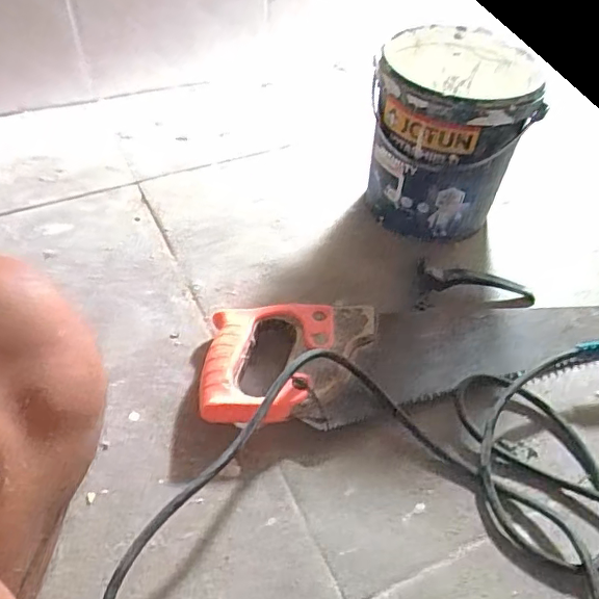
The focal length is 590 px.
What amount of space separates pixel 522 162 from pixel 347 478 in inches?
16.17

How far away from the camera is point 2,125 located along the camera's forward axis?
73.8cm

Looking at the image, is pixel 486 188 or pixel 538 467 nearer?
pixel 538 467

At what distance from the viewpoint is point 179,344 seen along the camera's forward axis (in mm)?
532

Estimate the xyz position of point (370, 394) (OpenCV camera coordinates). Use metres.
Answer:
(0.060, 0.080, 0.494)

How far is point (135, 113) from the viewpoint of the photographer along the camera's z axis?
75.2 cm

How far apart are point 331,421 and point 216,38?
673mm

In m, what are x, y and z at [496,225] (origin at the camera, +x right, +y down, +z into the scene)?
(0.243, -0.092, 0.725)

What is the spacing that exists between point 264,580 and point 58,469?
0.166 m

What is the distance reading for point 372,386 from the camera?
0.497 metres

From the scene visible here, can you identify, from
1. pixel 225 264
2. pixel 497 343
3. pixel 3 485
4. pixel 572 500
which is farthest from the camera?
pixel 225 264

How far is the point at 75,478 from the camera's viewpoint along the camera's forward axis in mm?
340

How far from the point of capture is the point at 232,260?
2.008 feet

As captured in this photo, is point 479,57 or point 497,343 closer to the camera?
point 497,343

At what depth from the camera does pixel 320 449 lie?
0.462m

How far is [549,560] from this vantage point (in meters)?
0.417

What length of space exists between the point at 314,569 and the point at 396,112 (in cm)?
40.7

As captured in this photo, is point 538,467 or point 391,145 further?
point 391,145

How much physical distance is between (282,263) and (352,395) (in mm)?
182

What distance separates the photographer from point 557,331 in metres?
0.556

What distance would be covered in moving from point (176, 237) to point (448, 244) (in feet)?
0.964

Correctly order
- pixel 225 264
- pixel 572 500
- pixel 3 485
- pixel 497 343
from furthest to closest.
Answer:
pixel 225 264
pixel 497 343
pixel 572 500
pixel 3 485

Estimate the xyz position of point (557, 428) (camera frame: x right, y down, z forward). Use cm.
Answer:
(21.7, 10.9, 49.3)
